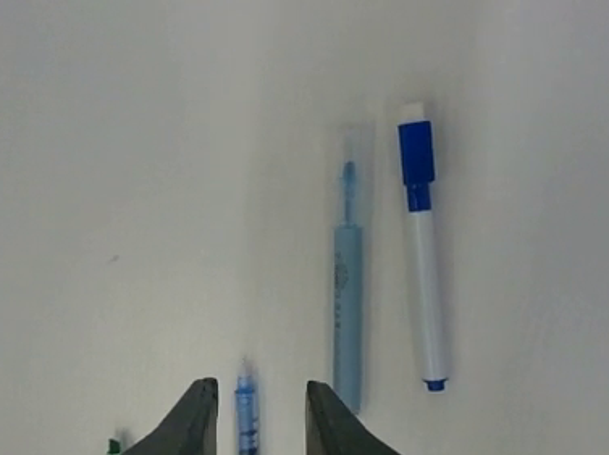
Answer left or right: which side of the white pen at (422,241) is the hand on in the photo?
left
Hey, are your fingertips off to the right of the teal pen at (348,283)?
No
